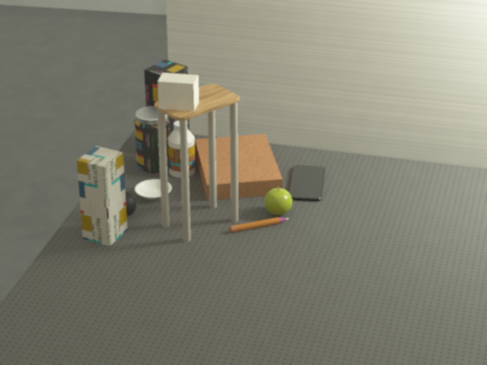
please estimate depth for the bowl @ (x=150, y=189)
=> 2.76 meters
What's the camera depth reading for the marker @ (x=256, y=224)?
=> 2.61 meters
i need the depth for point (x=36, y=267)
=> 2.49 meters
